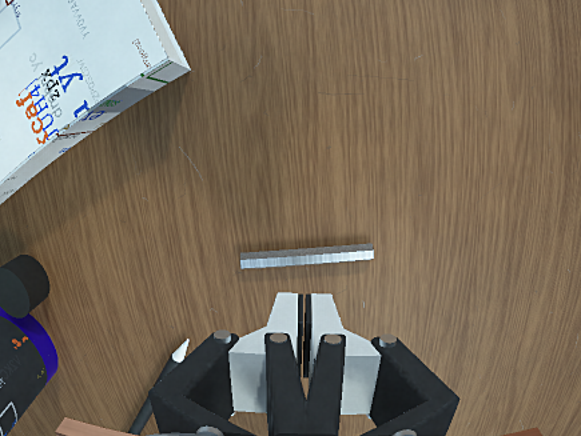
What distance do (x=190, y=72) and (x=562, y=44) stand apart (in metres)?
0.19

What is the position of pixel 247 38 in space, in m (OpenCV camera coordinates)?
(-0.018, -0.076, 0.140)

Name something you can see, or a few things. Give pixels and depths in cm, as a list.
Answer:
- pen (146, 407): 18.6 cm
- cap (20, 286): 15.0 cm
- book (15, 67): 11.2 cm

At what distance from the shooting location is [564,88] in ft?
0.47

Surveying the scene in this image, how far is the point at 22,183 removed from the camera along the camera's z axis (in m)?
0.15

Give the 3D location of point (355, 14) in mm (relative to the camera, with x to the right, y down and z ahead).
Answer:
(28, -88, 137)

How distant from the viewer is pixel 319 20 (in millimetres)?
138

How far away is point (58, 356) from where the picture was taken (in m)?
0.19

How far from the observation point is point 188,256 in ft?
0.55

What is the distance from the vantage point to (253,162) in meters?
0.15

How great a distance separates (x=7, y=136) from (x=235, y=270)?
0.403 ft

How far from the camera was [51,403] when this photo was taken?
0.654 ft

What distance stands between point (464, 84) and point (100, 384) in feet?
0.86

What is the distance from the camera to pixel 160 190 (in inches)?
6.22

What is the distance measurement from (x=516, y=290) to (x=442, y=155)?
0.09 metres
